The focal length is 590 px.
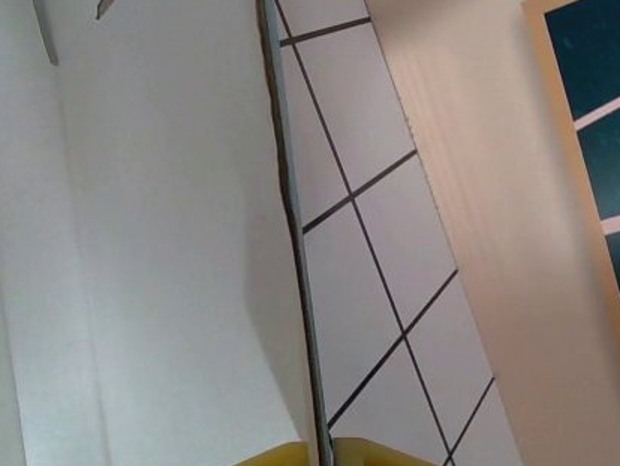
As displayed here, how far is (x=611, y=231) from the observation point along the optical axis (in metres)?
0.390

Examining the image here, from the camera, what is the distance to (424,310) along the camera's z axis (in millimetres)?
417

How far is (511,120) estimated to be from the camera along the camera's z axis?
0.398 metres

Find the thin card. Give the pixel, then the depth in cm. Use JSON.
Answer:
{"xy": [59, 261], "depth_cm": 20.5}

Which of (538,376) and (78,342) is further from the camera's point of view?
(538,376)

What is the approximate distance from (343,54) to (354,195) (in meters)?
0.095

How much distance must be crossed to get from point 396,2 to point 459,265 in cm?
20.0

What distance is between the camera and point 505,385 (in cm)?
48.3

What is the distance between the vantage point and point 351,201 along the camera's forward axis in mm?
371

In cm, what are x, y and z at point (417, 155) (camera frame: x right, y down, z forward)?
(8.0, -5.8, 44.4)

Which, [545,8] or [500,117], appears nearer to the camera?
[545,8]

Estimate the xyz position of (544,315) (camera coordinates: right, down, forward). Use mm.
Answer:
(176, 62, 440)

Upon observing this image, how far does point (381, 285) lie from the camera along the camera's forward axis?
381 mm

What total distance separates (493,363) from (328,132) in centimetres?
24.7

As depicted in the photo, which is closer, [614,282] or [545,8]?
[545,8]

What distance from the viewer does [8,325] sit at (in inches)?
8.01

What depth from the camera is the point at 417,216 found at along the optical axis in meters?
0.430

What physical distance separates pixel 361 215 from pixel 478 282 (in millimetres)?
138
